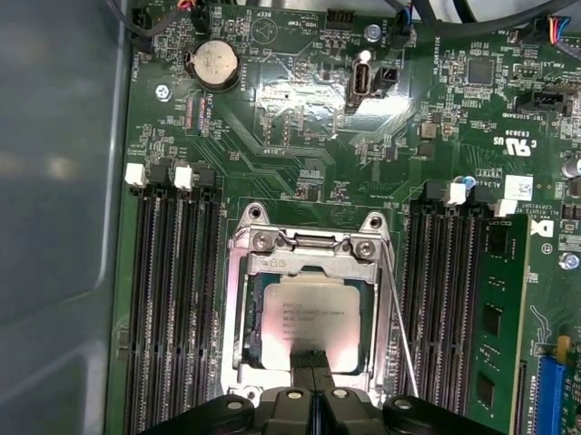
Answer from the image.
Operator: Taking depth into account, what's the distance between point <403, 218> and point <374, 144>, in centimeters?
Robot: 3.7 cm
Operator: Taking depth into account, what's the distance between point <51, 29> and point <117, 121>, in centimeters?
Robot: 4.7 cm
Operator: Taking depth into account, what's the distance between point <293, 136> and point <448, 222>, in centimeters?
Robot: 8.1 cm
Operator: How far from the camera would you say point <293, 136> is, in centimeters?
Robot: 16.6 cm
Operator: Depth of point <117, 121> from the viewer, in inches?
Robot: 6.3 in
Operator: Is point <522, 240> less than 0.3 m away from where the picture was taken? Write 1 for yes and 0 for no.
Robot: 1
